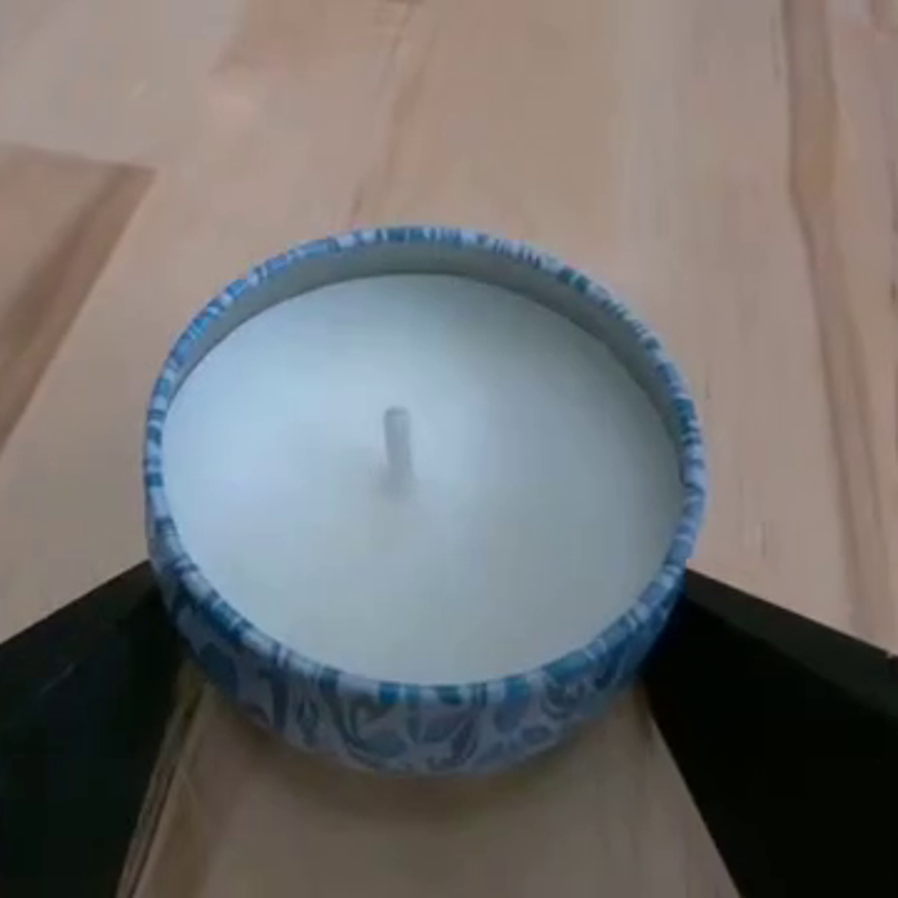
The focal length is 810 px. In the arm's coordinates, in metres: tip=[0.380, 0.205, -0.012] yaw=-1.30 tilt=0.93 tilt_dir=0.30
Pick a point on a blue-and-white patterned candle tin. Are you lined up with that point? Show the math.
Blue-and-white patterned candle tin: pixel (422, 445)
Going straight down, the gripper lands at: (420, 586)
Gap right in the picture ≈ 0.000 m
Gap up in the picture ≈ 0.008 m
Picture right, in the arm's axes = (cos(yaw), sin(yaw)) = (cos(-1.30), sin(-1.30)) = (0.267, -0.964)
Picture up, in the arm's axes = (-sin(yaw), cos(yaw)) = (0.964, 0.267)
Move = gap right × picture right + gap up × picture up = 0.000 × (0.267, -0.964) + 0.008 × (0.964, 0.267) = (0.008, 0.002) m
Target = tip + move = (0.380, 0.205) + (0.008, 0.002) = (0.388, 0.207) m
Length of the move = √(0.008² + 0.002²) = 0.008 m
Lined up (within 0.02 m)? 0.008 < 0.02, so yes
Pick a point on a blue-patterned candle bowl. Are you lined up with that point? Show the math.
Blue-patterned candle bowl: pixel (395, 727)
Going straight down, the gripper lands at: (420, 586)
Gap right in the picture ≈ -0.004 m
Gap up in the picture ≈ -0.024 m
Picture right, in the arm's axes = (cos(yaw), sin(yaw)) = (cos(-1.30), sin(-1.30)) = (0.267, -0.964)
Picture up, in the arm's axes = (-sin(yaw), cos(yaw)) = (0.964, 0.267)
Move = gap right × picture right + gap up × picture up = -0.004 × (0.267, -0.964) + (-0.024) × (0.964, 0.267) = (-0.024, -0.003) m
Target = tip + move = (0.380, 0.205) + (-0.024, -0.003) = (0.356, 0.202) m
Length of the move = √((-0.024)² + (-0.003)²) = 0.024 m
Lined up (within 0.02 m)? 0.024 ≥ 0.02, so no
